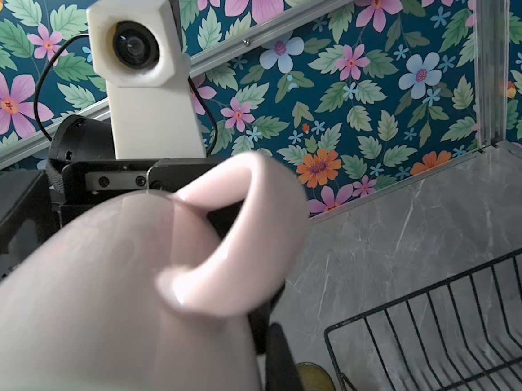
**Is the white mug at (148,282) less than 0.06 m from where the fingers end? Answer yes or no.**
Yes.

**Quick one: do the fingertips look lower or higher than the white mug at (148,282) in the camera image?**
Lower.

